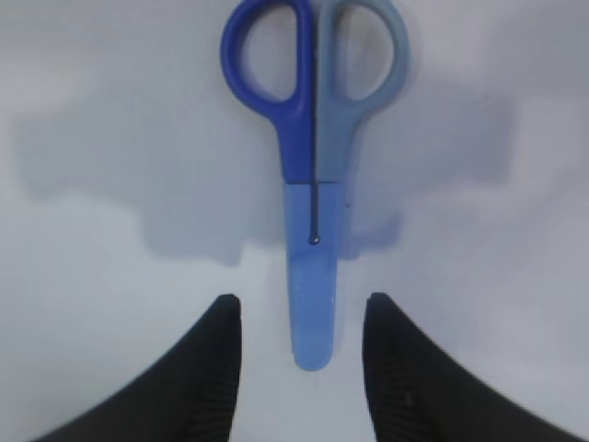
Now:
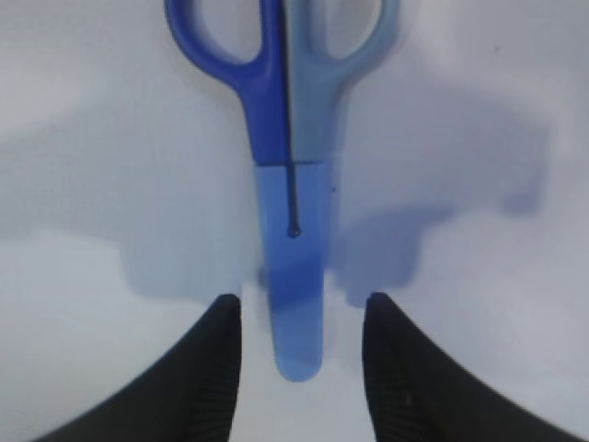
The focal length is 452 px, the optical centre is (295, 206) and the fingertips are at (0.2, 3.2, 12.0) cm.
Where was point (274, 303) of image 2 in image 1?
[293, 301]
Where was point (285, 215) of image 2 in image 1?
[307, 226]
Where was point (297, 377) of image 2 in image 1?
[310, 366]
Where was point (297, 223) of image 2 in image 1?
[317, 232]
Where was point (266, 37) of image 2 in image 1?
[300, 82]
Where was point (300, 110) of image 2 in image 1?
[324, 139]
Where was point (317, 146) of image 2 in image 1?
[337, 169]
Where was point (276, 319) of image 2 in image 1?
[294, 315]
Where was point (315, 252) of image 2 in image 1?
[330, 259]
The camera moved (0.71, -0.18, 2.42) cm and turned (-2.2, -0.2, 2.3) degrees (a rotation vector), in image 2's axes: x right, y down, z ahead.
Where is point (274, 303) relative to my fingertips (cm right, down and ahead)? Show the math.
Same point in image 1: (293, 301)
Lens distortion: small
Corrected for the turn = (293, 301) rotated by (2.2, 0.2, -2.3) degrees = (298, 283)
Parallax in x = 298 − 274 = 24 px
Pixels from centre = 298 − 295 = 3 px
Depth = (focal length × move right − pixels from centre × move ahead) / parallax = (452 × 0.71 − 3 × 2.42) / 24 = (320.92 − 7.26) / 24 = 313.66 / 24 = 13.1 cm
Right of the camera = (x − centre x) × depth / focal length = (274 − 295) × 13.1 / 452 = -0.6 cm
Down from the camera = (y − centre y) × depth / focal length = (303 − 206) × 13.1 / 452 = 2.8 cm
Offset = (right, down, depth) − fingertips = (-0.6, 2.8, 13.1) − (0.2, 3.2, 12.0) = (-0.8, -0.4, 1.1) cm
Is that point where the fingertips would close? maybe
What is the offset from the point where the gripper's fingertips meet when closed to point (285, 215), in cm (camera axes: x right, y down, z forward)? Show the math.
Same point in image 1: (307, 226)
Lens distortion: small
Corrected for the turn = (307, 226) rotated by (2.2, 0.2, -2.3) degrees = (309, 208)
Parallax in x = 309 − 285 = 24 px
Pixels from centre = 309 − 295 = 14 px
Depth = (focal length × move right − pixels from centre × move ahead) / parallax = (452 × 0.71 − 14 × 2.42) / 24 = (320.92 − 33.88) / 24 = 287.04 / 24 = 12.0 cm
Right of the camera = (x − centre x) × depth / focal length = (285 − 295) × 12.0 / 452 = -0.3 cm
Down from the camera = (y − centre y) × depth / focal length = (215 − 206) × 12.0 / 452 = 0.2 cm
Offset = (right, down, depth) − fingertips = (-0.3, 0.2, 12.0) − (0.2, 3.2, 12.0) = (-0.5, -3.0, 0.0) cm
Is that point where the fingertips would close? no
